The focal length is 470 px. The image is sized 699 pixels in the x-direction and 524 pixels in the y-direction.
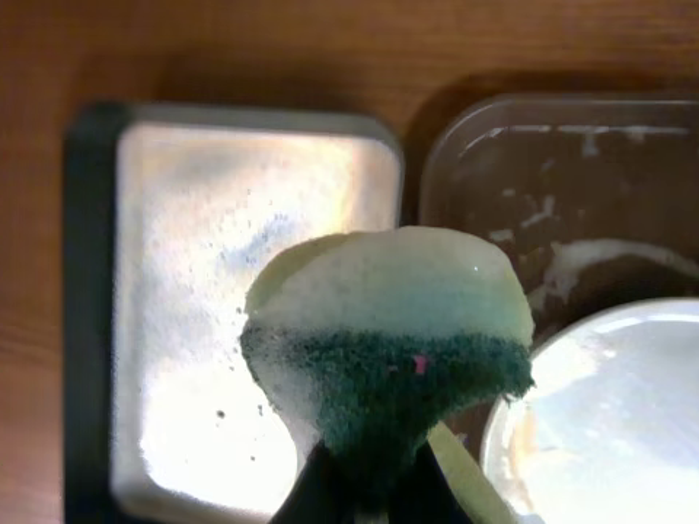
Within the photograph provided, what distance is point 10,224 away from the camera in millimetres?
333

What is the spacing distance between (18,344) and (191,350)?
13.9 cm

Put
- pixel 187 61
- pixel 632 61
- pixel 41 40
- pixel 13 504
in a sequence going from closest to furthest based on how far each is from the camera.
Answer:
pixel 632 61, pixel 187 61, pixel 41 40, pixel 13 504

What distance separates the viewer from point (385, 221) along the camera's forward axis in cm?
26.1

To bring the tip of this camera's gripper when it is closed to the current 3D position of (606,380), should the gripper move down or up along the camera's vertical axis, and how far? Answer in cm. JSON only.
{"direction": "down", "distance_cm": 2.9}

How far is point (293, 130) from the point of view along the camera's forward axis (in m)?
0.258

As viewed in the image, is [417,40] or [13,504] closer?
[417,40]

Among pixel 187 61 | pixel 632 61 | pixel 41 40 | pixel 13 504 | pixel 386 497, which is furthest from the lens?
pixel 13 504

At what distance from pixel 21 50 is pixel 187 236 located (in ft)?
0.553

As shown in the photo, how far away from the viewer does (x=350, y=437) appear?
0.239ft

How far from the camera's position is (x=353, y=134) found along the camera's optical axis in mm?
251

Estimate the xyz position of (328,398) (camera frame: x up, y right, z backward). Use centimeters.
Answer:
(-2.1, -0.3, -7.4)

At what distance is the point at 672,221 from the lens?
0.747 feet

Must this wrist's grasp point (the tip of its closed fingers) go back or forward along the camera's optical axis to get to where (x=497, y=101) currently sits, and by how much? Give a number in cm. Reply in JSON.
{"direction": "forward", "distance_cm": 13.6}

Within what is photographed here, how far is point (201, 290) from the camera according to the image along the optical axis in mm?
294

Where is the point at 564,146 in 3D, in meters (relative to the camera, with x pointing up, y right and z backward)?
(0.060, 0.111, -0.237)

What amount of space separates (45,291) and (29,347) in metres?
0.043

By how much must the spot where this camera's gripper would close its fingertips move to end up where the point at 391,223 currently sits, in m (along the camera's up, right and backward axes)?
(0.055, 0.019, -0.166)

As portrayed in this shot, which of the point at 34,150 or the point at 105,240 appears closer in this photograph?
the point at 105,240

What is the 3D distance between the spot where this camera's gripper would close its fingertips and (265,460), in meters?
0.228

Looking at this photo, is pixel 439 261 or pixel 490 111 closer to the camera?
pixel 439 261

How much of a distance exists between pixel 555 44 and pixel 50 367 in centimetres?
37.7

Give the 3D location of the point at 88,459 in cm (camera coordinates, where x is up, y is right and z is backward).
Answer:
(-12.4, -16.4, -30.5)

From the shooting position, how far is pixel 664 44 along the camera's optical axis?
22.3 cm

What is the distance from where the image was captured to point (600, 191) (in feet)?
0.770

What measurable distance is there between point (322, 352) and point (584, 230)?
20.9cm
